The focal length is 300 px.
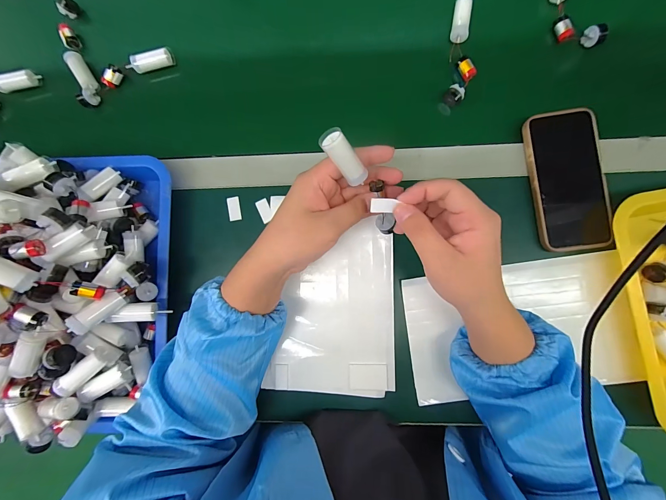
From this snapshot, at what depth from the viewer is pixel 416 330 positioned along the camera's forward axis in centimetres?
36.1

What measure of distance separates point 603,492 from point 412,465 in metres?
0.149

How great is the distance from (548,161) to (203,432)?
0.478 meters

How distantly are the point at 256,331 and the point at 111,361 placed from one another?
18.3 cm

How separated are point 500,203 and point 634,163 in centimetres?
16.0

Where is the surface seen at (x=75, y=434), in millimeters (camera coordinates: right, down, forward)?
(-284, 203, 330)

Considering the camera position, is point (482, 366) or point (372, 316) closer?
point (482, 366)

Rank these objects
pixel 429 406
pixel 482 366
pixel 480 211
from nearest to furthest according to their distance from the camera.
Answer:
pixel 480 211 < pixel 482 366 < pixel 429 406

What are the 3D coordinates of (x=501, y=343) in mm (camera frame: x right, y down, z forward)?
(154, 85, 273)

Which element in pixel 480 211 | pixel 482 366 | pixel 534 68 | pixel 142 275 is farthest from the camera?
pixel 534 68

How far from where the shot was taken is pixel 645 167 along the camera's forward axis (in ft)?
1.166

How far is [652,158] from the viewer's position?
0.350m

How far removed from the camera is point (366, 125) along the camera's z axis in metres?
0.618

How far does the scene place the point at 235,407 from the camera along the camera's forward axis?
0.304m

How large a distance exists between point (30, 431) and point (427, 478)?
40.7cm

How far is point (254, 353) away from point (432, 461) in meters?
0.209

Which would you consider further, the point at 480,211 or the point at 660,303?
the point at 660,303

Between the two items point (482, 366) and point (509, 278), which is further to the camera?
point (509, 278)

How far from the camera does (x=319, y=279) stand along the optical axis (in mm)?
372

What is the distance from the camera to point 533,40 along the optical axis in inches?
15.64

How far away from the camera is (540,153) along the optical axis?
0.353 metres

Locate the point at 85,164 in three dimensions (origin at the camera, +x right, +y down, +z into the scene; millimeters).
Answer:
(-315, -108, 383)

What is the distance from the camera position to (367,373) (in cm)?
36.2
